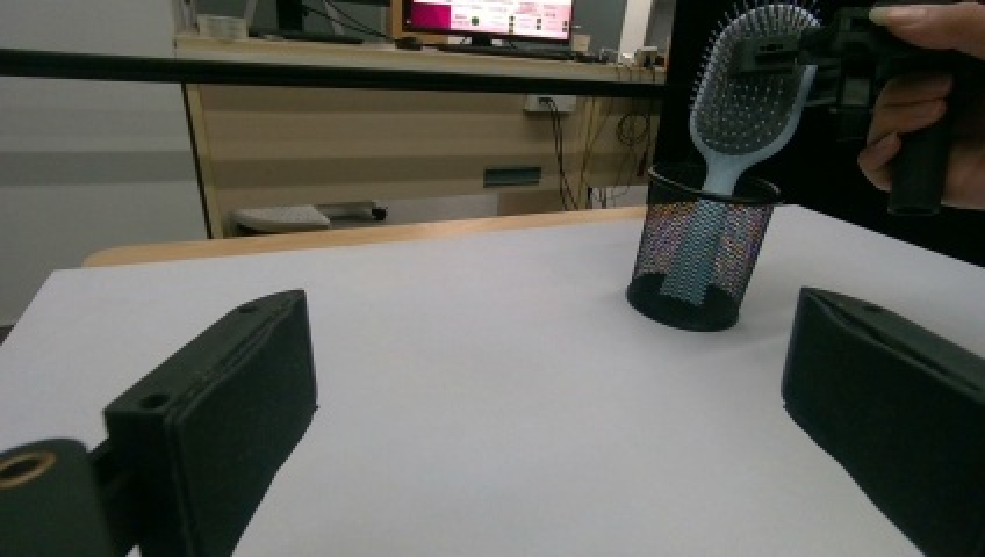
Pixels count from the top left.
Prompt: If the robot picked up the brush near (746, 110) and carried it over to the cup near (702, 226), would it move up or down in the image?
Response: down

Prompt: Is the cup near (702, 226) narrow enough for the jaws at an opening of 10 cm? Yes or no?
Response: yes

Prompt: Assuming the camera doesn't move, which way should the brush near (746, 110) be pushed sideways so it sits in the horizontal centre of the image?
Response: left

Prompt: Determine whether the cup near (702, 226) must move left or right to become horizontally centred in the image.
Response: left

